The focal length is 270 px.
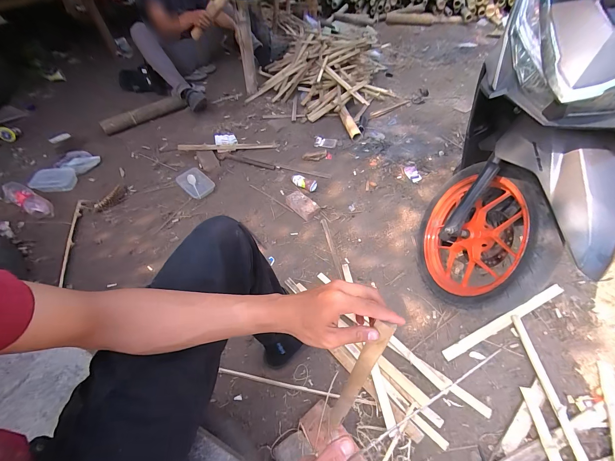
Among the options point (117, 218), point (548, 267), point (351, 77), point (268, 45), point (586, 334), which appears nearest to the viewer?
point (548, 267)

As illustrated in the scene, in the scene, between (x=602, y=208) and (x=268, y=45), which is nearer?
(x=602, y=208)

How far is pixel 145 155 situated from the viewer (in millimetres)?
1556

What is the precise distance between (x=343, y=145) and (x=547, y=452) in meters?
1.467

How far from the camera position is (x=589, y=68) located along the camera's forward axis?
0.464 meters

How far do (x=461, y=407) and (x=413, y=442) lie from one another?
0.174m

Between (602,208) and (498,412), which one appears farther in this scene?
(498,412)

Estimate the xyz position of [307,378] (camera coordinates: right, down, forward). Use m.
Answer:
(-0.001, 0.437, 0.782)

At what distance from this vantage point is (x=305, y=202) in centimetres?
121.4

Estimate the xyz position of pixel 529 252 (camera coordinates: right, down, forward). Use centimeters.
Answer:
(54.3, 5.5, 65.0)

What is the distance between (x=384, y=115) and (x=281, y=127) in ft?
2.457

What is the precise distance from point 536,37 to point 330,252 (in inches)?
32.16

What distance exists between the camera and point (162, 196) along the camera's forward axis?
4.309ft

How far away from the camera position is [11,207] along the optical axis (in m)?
1.272

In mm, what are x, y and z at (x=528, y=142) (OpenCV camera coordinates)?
(539, -214, 647)

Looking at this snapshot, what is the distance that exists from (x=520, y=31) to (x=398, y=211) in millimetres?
735

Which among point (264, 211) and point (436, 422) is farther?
point (264, 211)

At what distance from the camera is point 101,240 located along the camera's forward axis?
1.144 m

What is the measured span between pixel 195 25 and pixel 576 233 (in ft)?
6.852

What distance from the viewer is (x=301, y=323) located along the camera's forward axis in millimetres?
332

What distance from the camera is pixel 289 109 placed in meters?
1.931

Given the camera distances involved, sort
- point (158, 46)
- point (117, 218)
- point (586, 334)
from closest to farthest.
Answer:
1. point (586, 334)
2. point (117, 218)
3. point (158, 46)

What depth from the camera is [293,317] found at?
33.8cm
